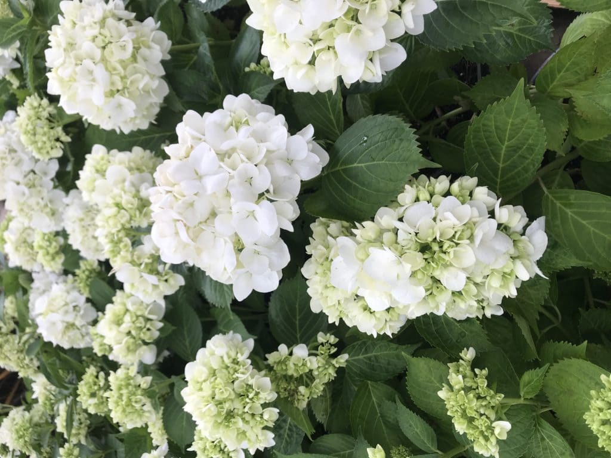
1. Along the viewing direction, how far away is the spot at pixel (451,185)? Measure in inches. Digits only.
17.0
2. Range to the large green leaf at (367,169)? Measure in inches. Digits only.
18.8
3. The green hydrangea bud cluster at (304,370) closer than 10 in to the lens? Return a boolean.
False
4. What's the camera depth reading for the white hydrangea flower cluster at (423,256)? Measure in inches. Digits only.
16.3
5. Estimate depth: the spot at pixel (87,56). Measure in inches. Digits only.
22.0
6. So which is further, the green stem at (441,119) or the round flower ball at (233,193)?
green stem
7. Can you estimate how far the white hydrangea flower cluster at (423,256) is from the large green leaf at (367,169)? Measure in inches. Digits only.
3.8
